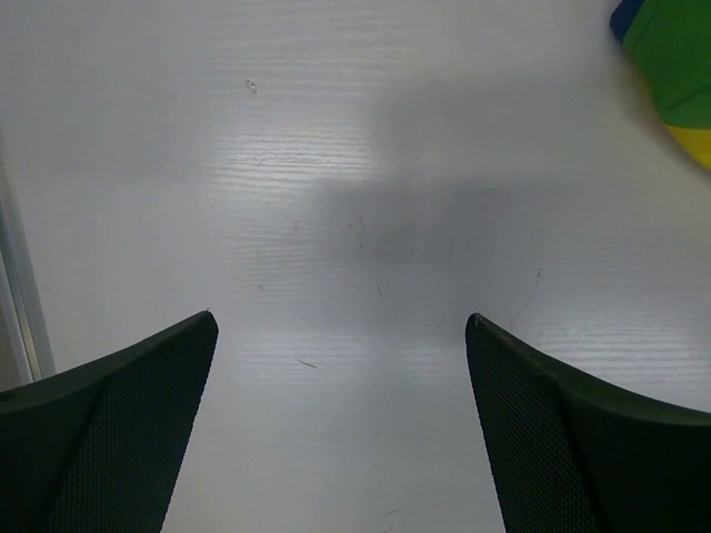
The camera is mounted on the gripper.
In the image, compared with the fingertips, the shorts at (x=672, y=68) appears higher.
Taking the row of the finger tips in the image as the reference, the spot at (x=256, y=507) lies below it.
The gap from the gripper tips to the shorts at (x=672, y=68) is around 18.9 centimeters.
